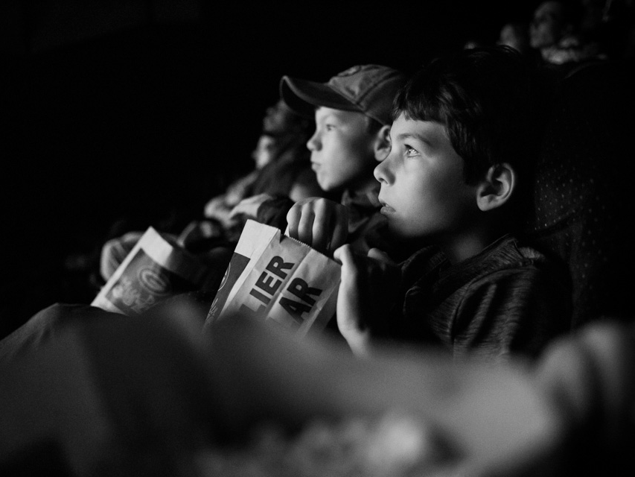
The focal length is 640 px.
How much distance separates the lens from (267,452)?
0.29m

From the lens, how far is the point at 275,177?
1399 millimetres

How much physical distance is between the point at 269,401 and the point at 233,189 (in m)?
1.49

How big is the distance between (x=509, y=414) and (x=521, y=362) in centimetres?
24

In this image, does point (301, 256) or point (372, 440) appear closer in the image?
point (372, 440)

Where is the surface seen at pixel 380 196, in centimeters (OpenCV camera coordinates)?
(7, -5, 76)

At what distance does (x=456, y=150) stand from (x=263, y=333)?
47 cm

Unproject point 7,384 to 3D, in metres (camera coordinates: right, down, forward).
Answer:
(-0.16, 0.08, 0.34)

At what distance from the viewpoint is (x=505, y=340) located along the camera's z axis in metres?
0.55

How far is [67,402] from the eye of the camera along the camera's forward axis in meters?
0.32

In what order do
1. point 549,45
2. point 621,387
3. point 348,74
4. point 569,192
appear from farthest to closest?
point 549,45 → point 348,74 → point 569,192 → point 621,387

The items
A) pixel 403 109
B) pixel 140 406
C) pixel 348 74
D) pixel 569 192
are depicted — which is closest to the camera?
pixel 140 406

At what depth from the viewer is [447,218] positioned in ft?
2.40

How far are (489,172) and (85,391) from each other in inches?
21.1

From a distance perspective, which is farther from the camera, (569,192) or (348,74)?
(348,74)

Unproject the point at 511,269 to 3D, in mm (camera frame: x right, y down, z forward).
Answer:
(191, 30, 625)

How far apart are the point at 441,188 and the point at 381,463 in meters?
0.50

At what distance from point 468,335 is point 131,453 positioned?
374 mm

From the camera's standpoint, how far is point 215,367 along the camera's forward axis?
31 cm

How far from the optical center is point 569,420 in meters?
0.25

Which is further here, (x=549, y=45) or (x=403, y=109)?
(x=549, y=45)

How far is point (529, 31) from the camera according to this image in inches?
65.5

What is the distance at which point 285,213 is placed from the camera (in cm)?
91
